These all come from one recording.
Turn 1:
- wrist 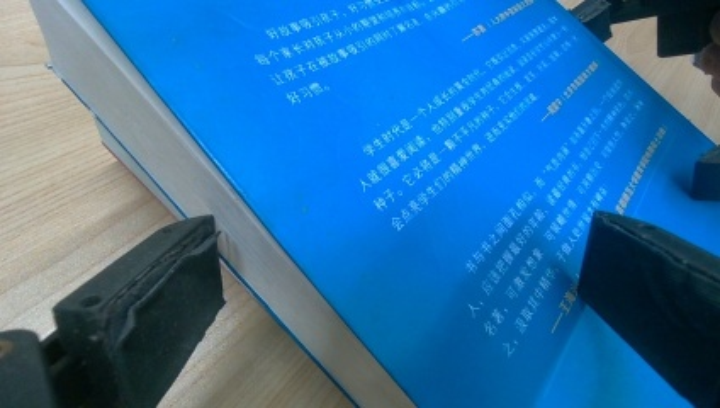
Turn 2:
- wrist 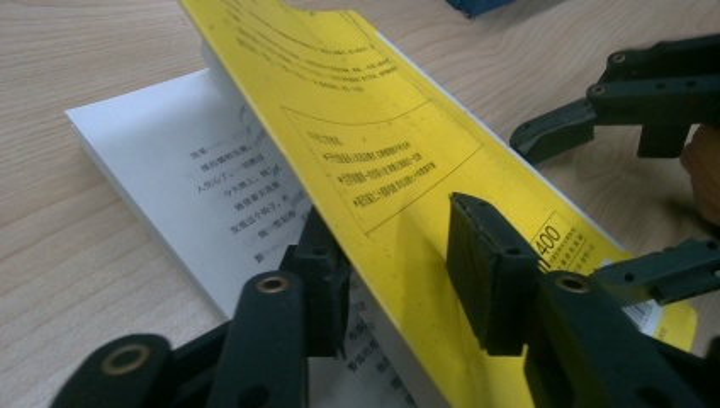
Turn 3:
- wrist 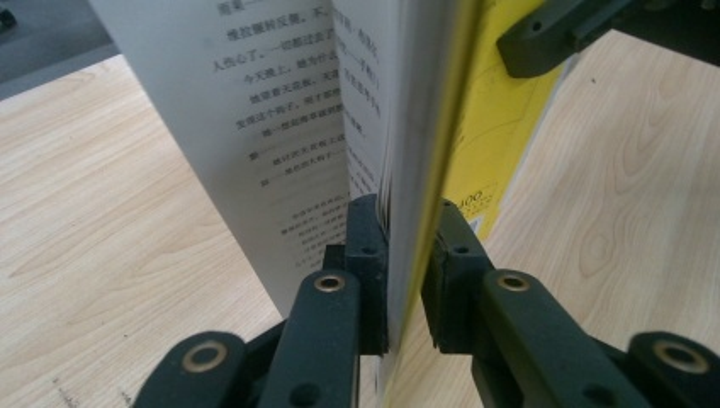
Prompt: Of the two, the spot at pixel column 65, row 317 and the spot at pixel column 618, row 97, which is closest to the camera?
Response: the spot at pixel column 65, row 317

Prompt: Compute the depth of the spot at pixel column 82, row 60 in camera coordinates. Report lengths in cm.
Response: 130.7 cm

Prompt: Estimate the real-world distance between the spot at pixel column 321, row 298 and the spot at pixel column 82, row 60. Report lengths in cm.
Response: 167.1 cm

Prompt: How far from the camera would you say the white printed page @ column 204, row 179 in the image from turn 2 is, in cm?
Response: 14.8 cm

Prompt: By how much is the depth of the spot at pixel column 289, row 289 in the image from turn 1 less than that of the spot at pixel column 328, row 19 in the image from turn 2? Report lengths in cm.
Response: 10.3 cm

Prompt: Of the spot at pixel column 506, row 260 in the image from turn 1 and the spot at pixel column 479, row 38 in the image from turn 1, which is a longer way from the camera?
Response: the spot at pixel column 479, row 38 in the image from turn 1

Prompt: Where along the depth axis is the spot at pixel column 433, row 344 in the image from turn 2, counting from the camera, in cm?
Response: 8.5 cm

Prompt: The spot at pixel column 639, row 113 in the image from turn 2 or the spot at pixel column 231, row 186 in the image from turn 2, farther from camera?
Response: the spot at pixel column 639, row 113 in the image from turn 2

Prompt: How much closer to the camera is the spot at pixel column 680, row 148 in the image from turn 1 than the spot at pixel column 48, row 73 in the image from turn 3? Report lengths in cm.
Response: 110.2 cm

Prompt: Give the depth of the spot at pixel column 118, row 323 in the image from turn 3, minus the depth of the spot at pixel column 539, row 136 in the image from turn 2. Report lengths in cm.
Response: 3.6 cm

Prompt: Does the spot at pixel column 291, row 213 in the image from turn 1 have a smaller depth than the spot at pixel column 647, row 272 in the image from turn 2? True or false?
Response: true

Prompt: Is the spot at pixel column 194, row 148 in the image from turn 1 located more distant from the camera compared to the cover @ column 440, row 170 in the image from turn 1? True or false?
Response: false

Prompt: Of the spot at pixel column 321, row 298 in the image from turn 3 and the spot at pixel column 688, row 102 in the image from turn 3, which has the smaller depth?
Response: the spot at pixel column 321, row 298 in the image from turn 3

